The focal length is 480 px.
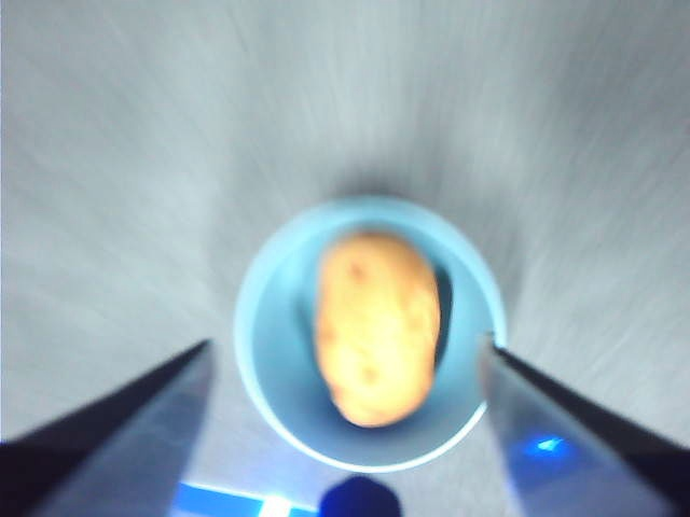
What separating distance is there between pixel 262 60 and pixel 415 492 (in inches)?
9.97

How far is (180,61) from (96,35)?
5.1cm

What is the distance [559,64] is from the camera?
0.262m

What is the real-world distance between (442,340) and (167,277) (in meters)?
0.164

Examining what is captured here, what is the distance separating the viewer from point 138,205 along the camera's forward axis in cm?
28.6

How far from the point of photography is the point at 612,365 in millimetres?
273

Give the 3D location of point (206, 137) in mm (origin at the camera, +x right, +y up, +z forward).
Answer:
(-85, 69, 280)

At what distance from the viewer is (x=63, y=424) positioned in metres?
0.065

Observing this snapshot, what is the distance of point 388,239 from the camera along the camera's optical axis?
23.5cm

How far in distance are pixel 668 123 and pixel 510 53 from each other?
93mm

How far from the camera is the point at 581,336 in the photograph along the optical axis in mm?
273

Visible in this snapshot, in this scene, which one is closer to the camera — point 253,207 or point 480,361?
point 480,361

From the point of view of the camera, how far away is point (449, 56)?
10.47 inches

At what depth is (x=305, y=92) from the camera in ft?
0.897

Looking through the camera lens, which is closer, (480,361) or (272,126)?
(480,361)

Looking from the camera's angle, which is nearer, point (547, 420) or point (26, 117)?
point (547, 420)

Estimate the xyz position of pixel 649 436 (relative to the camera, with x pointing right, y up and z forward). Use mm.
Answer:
(41, -25, 67)

